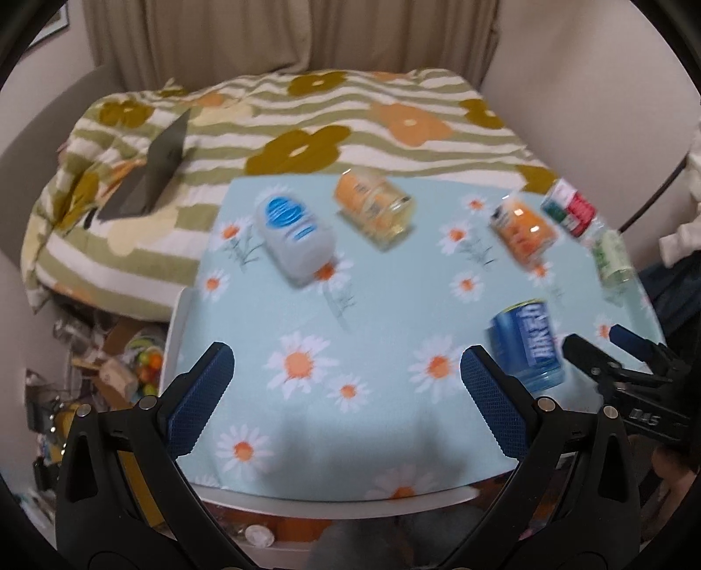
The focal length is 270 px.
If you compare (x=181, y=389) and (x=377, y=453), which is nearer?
(x=181, y=389)

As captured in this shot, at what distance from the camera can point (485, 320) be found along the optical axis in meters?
0.267

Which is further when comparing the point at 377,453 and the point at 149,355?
the point at 149,355

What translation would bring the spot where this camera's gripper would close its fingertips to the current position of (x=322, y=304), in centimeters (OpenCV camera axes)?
(-2.6, 0.1, 14.0)

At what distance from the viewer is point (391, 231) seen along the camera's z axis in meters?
0.302

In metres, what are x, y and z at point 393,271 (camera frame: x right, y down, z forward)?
(0.049, 0.004, 0.295)

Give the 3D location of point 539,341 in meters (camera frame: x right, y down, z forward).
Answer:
(0.171, 0.066, 0.191)

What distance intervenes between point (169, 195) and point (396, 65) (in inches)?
51.66

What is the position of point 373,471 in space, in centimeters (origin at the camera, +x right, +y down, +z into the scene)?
(2.2, 17.5, 18.4)

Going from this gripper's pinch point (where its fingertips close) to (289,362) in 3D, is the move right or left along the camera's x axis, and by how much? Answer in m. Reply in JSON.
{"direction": "left", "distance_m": 0.055}

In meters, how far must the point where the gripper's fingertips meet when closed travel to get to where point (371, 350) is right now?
0.126

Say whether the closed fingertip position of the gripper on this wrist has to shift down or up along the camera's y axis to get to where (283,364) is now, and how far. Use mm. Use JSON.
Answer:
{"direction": "down", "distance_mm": 55}

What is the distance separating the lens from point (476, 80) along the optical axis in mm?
1115

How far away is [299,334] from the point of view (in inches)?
9.94

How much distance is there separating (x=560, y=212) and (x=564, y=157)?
700 millimetres

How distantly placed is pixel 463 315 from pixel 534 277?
0.134 m

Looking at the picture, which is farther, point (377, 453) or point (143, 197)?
point (143, 197)

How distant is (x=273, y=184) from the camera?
1.179 feet

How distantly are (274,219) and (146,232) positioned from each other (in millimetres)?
533

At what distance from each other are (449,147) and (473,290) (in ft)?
2.078

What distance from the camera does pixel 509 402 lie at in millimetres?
70

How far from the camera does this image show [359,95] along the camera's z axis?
83.0 centimetres

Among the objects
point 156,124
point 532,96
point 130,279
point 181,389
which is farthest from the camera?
point 532,96

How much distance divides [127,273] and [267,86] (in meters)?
0.943

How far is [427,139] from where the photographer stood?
76.9 cm

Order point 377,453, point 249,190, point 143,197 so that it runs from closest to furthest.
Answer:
point 377,453, point 249,190, point 143,197

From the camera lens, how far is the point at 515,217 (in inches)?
11.38
